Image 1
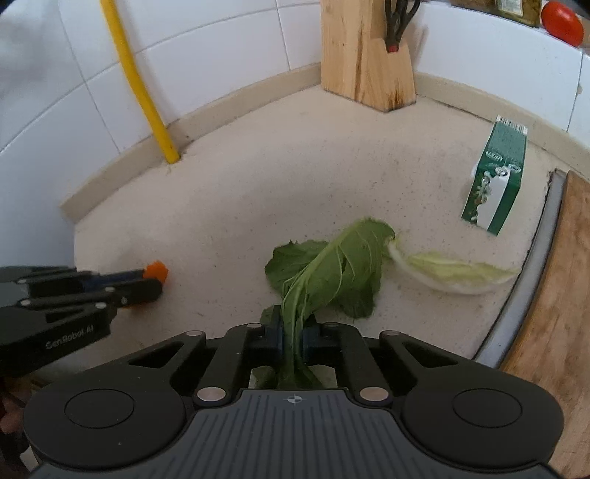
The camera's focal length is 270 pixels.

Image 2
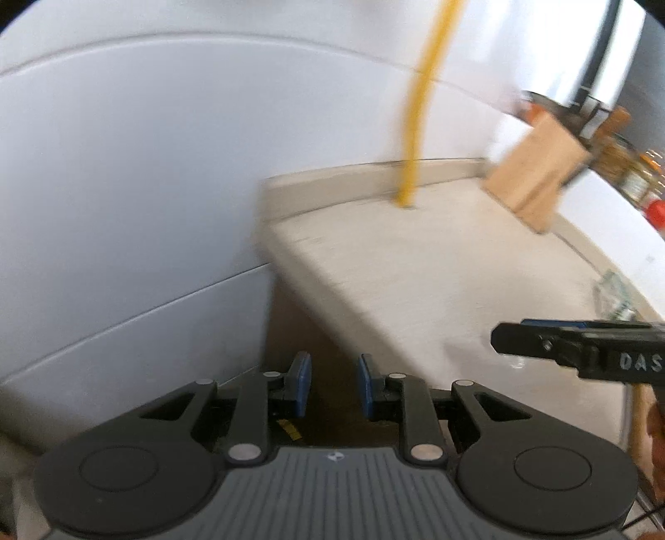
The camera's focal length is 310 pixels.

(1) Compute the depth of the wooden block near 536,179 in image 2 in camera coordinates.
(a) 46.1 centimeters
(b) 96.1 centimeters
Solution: a
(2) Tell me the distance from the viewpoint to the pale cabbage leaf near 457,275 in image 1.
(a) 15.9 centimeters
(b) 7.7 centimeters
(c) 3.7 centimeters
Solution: a
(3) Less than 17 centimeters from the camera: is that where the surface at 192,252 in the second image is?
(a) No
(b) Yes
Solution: a
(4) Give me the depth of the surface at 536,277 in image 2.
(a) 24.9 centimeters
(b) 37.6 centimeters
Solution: b
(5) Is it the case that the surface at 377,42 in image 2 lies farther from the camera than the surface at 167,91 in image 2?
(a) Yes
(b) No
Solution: a
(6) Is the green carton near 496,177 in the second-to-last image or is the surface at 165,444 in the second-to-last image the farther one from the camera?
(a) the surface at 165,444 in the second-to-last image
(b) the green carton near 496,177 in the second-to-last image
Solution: b
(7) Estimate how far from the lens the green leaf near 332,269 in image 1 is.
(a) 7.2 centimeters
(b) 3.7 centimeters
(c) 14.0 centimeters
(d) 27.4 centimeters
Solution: c
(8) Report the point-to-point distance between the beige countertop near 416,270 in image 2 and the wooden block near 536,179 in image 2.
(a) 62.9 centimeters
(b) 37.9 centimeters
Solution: b
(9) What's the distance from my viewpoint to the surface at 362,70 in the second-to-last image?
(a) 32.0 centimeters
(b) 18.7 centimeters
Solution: a
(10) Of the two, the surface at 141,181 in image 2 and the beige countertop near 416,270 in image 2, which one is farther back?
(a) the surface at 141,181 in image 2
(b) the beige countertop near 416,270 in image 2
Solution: b
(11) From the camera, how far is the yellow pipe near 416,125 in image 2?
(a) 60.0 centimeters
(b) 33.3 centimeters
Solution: b
